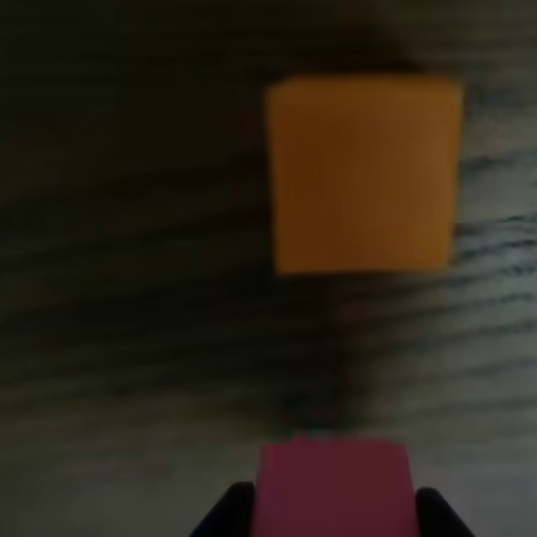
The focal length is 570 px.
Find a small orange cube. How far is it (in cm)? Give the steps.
Location: (364, 129)
Opposite edges: (363, 77), (368, 270)
Apparent size = sqrt((368 - 363)**2 + (270 - 77)**2) = 193 px
Real size ~ 2.6 cm
Distance from the camera = focal length * real size / apparent size = 570 * 2.6 / 193 = 7.7 cm
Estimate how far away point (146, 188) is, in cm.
10.3
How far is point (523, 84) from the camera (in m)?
0.095
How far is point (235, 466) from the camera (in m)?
0.131
